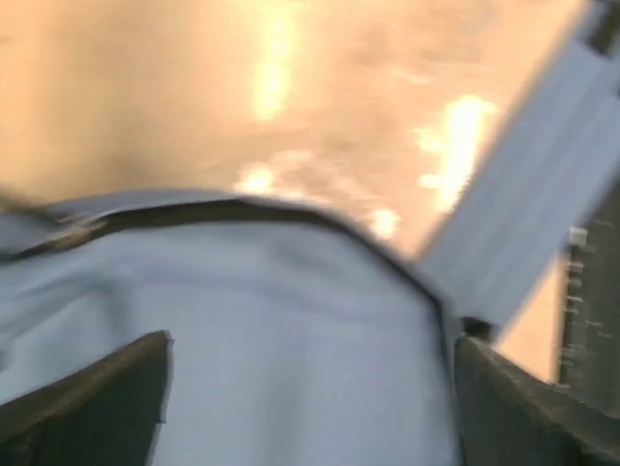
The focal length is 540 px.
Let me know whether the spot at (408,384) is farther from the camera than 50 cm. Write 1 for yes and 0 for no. 0
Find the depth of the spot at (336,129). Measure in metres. Approx. 0.398 m.
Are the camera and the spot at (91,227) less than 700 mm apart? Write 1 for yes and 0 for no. 1
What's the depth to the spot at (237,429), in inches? Approx. 11.7 in.
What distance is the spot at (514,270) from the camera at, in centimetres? Approx. 39.1 cm.
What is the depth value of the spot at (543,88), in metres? Approx. 0.395 m.
